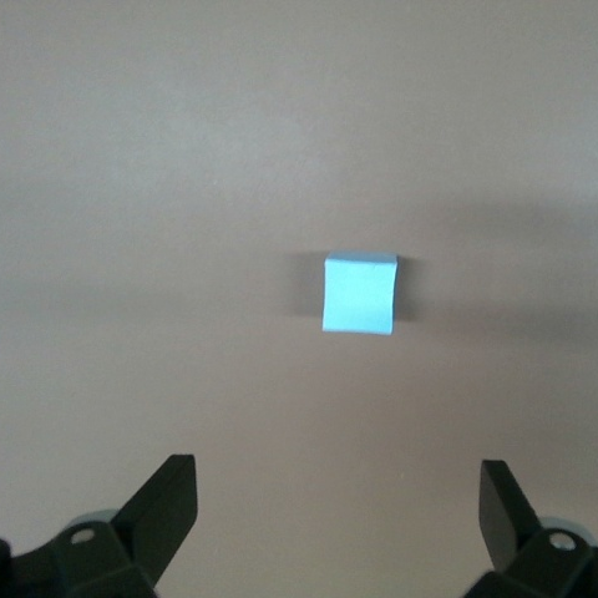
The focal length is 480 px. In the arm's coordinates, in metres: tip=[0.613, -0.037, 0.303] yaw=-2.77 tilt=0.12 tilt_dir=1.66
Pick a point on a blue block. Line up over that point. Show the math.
Blue block: pixel (360, 279)
Going straight down, the gripper lands at: (366, 319)
Error right in the picture: about -0.004 m
Error up in the picture: about 0.034 m
Picture right, in the arm's axes = (cos(yaw), sin(yaw)) = (cos(-2.77), sin(-2.77)) = (-0.932, -0.363)
Picture up, in the arm's axes = (-sin(yaw), cos(yaw)) = (0.363, -0.932)
Move = error right * picture right + error up * picture up = -0.004 * (-0.932, -0.363) + 0.034 * (0.363, -0.932) = (0.016, -0.030) m
Goal = tip + move = (0.613, -0.037) + (0.016, -0.030) = (0.629, -0.067) m
Distance to move = sqrt(0.016^2 + (-0.030)^2) = 0.034 m
Lined up before the move (within 0.02 m)? 0.034 >= 0.02, so no
